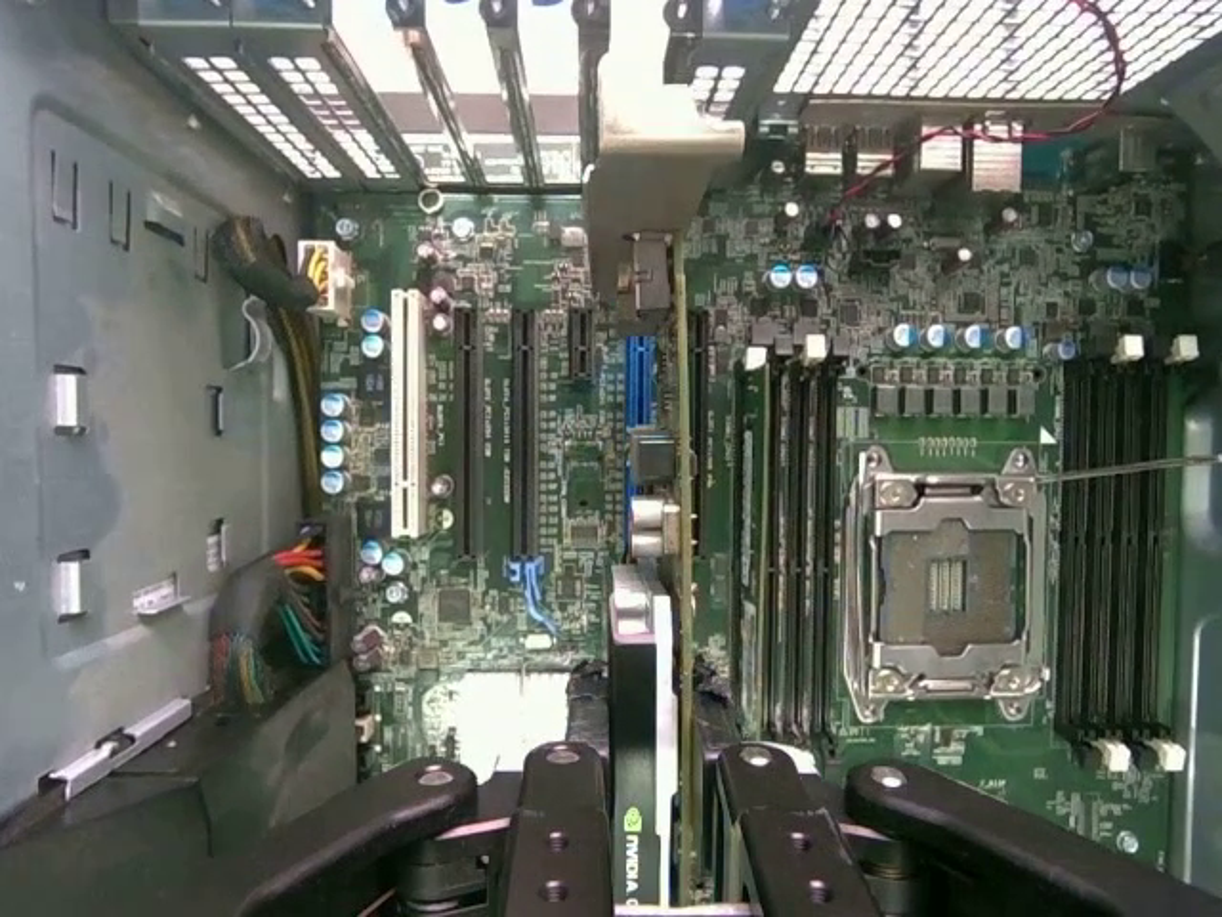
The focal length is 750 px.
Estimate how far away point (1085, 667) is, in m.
0.281
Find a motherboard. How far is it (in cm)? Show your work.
Location: (913, 358)
Edges: (354, 514), (1174, 506)
Span in pixels = √((1174 - 354)² + (514 - 506)²) = 820 px
Actual span ≈ 30.5 cm
Distance = focal length × actual span / span in pixels = 750 × 30.5 / 820 = 27.9 cm
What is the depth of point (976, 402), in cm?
27.0
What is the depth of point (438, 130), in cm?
22.3
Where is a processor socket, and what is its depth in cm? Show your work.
Location: (944, 549)
Edges: (944, 474), (944, 698)
Span in pixels = 698 - 474 = 224 px
Actual span ≈ 8.3 cm
Distance = focal length × actual span / span in pixels = 750 × 8.3 / 224 = 27.8 cm
